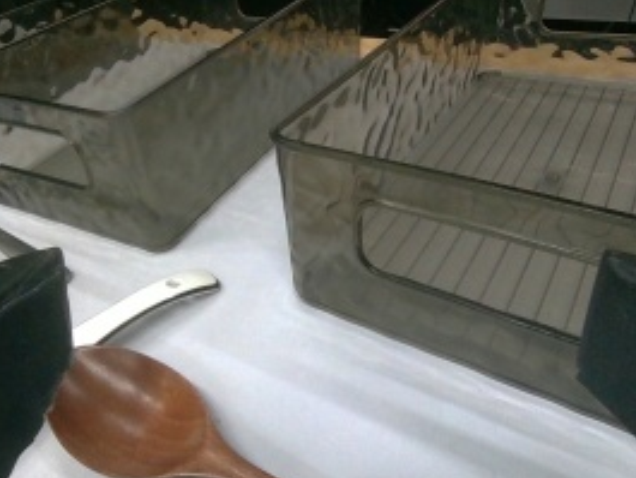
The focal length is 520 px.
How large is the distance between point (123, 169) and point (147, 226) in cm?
3.3

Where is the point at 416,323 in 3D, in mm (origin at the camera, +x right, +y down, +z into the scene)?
(34, 30, 190)

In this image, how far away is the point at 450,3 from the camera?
29.3 centimetres

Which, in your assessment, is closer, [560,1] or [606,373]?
[606,373]

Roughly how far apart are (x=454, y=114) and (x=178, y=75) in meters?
0.184

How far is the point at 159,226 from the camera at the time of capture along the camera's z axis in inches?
9.70

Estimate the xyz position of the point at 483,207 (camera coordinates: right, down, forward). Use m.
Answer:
(0.045, -0.008, 0.147)

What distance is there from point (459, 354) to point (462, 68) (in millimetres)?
220

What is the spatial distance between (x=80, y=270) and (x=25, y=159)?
128 mm

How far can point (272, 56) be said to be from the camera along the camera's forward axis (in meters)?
0.297

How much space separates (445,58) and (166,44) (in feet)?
0.780

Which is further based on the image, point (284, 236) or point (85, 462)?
point (284, 236)

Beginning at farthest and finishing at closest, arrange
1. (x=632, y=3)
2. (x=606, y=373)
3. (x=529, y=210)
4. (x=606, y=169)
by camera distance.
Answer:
(x=632, y=3), (x=606, y=169), (x=529, y=210), (x=606, y=373)

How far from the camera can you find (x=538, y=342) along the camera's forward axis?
6.53 inches

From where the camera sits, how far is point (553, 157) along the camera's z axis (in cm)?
29.3

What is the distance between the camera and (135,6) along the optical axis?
0.384m

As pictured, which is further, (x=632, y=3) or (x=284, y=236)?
(x=632, y=3)

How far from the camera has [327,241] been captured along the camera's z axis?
0.189m

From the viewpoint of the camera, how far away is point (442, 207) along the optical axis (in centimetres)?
15.5

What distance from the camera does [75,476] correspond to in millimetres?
166

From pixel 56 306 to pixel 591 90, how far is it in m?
0.362

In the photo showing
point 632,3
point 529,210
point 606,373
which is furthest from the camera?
point 632,3

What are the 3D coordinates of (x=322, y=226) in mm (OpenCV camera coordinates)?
(1, -4, 186)
